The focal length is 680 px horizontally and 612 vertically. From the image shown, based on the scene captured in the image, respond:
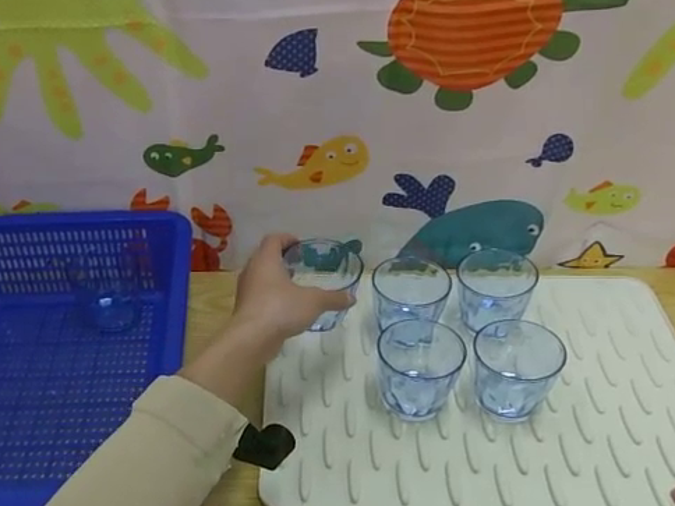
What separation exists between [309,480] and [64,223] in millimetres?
375

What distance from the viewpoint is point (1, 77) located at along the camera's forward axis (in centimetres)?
59.1

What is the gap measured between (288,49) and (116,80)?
6.39 inches

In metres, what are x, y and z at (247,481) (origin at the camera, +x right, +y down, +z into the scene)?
(-0.076, 0.214, 0.561)

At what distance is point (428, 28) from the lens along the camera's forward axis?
1.922ft

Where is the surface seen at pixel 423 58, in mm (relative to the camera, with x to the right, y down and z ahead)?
(73, -188, 607)

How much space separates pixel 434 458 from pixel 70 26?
0.515 metres

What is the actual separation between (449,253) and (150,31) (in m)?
0.403

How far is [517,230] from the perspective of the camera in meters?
0.772

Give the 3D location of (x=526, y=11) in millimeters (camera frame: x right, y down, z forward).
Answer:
(153, -220, 584)

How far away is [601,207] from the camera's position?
2.407 ft

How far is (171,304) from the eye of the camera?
0.587 metres

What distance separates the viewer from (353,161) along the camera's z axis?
0.681 m

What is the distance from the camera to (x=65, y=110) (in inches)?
24.26

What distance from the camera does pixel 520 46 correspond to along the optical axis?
1.984ft

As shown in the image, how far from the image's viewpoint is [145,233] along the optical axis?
0.688 m
